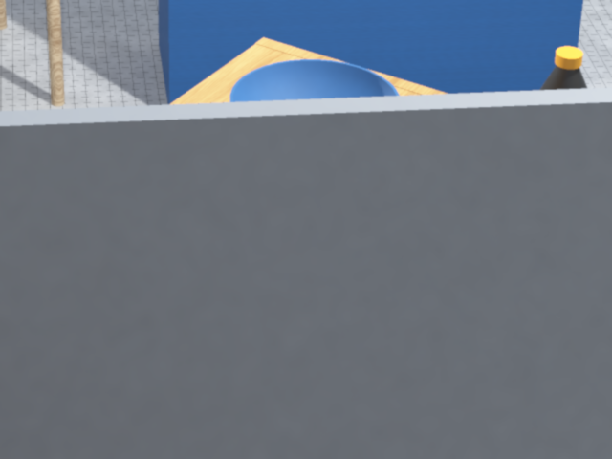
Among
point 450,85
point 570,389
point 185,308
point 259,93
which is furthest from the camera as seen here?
point 450,85

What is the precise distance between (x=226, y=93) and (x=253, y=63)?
0.071 metres

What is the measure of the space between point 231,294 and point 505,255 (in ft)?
0.631

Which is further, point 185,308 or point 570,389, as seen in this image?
point 570,389

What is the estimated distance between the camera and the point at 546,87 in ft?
6.837

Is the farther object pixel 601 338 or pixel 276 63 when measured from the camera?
pixel 276 63

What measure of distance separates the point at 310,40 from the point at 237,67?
6.026 feet

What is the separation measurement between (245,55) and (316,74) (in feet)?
0.368

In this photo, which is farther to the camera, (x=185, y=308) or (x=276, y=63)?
(x=276, y=63)

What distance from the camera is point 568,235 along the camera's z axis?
51.17 inches

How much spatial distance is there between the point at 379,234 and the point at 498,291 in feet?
0.337

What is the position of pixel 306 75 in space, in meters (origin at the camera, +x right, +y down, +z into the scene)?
(0.000, -0.155, 1.873)

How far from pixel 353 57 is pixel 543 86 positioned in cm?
171.7

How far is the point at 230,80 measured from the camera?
6.254 ft

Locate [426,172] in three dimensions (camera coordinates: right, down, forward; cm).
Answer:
(8.1, -3.8, 125.6)

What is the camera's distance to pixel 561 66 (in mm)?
2064

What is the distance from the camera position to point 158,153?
122.0 centimetres

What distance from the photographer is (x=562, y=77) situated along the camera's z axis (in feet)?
6.788

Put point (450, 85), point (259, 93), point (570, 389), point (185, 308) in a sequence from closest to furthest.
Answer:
point (185, 308) < point (570, 389) < point (259, 93) < point (450, 85)

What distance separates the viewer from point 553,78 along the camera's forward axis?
207.7 centimetres

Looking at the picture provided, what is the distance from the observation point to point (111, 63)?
4.004 m

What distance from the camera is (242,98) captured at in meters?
1.825

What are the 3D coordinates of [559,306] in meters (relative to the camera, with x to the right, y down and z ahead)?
(0.181, 0.055, 1.332)
